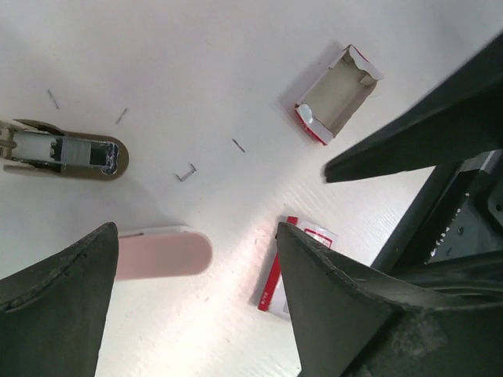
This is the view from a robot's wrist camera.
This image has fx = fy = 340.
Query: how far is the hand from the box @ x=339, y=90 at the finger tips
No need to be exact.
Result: 19 cm
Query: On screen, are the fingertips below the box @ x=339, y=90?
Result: yes
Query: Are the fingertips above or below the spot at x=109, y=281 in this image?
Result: above
